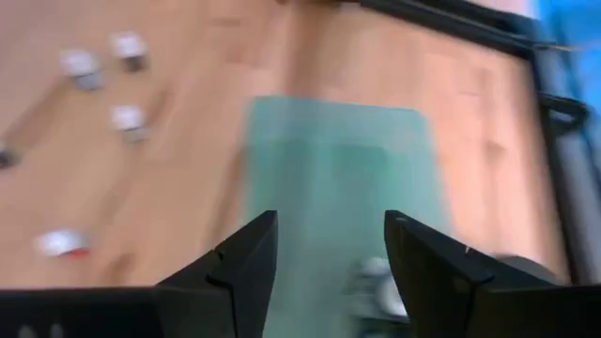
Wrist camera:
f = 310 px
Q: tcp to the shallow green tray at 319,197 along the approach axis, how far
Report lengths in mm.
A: 205 millimetres.
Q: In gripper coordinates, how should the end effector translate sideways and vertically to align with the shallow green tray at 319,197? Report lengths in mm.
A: 4 millimetres right, 89 millimetres down.
